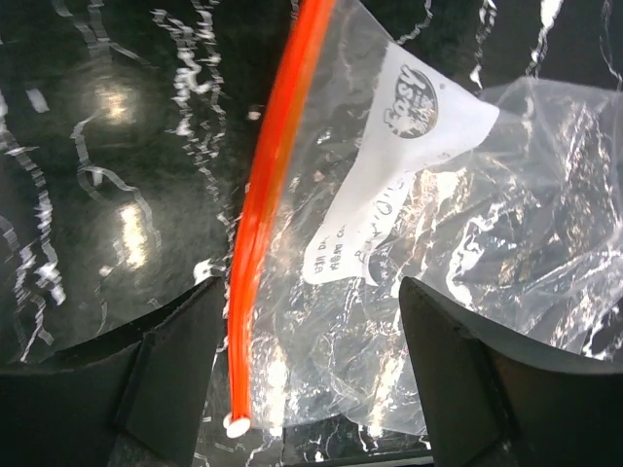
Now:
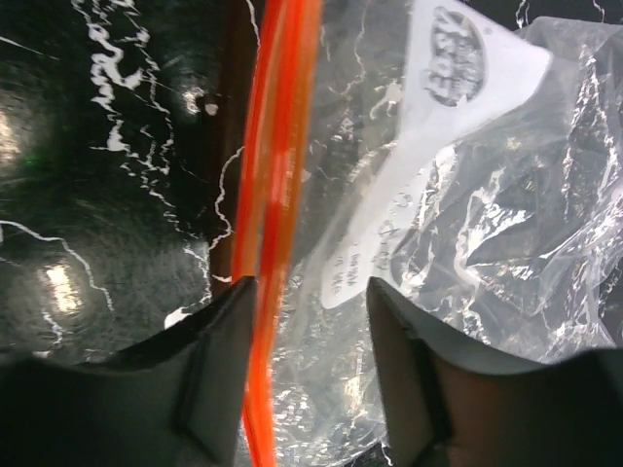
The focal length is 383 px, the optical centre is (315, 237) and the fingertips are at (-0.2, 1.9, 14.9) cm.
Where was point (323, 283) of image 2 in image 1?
[305, 261]
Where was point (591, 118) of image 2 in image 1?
[589, 169]
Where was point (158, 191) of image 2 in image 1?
[207, 168]
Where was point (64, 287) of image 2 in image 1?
[131, 225]
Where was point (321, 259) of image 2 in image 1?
[304, 241]
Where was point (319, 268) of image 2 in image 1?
[302, 247]
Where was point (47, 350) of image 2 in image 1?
[110, 269]
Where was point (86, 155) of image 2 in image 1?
[161, 135]
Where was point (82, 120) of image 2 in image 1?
[164, 110]
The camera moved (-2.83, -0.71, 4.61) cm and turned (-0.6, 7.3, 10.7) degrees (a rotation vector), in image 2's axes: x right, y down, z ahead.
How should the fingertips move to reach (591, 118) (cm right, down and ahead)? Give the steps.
In image 1: (589, 169)
Lens distortion: small
With the camera's turn undone = (589, 169) rotated by (0.6, -7.3, -10.7) degrees = (506, 128)
Shift in x = 506 - 591 = -85 px
Pixels from centre = 506 - 315 = 191 px
Depth = (focal length * move right - pixels from centre * move ahead) / shift = (383 * (-2.83) - 191 * 4.61) / (-85) = (-1083.89 - 880.51) / (-85) = -1964.4 / (-85) = 23.1 cm
Right of the camera ≈ 16.9 cm
Down from the camera ≈ -7.3 cm
Offset = (right, down, depth) - fingertips = (16.9, -7.3, 23.1) - (-0.2, 1.9, 14.9) = (17.1, -9.2, 8.2) cm
Between the fingers? no
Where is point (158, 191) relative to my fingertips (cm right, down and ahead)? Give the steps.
In image 1: (207, 168)
Lens distortion: small
With the camera's turn undone = (207, 168) rotated by (0.6, -7.3, -10.7) degrees = (140, 187)
Shift in x = 140 - 158 = -18 px
Pixels from centre = 140 - 315 = -175 px
Depth = (focal length * move right - pixels from centre * move ahead) / shift = (383 * (-2.83) - (-175) * 4.61) / (-18) = (-1083.89 - (-806.75)) / (-18) = -277.14 / (-18) = 15.4 cm
Right of the camera = (x - centre x) * depth / focal length = (158 - 315) * 15.4 / 383 = -6.3 cm
Down from the camera = (y - centre y) * depth / focal length = (191 - 237) * 15.4 / 383 = -1.8 cm
Offset = (right, down, depth) - fingertips = (-6.3, -1.8, 15.4) - (-0.2, 1.9, 14.9) = (-6.1, -3.7, 0.5) cm
Between the fingers? no
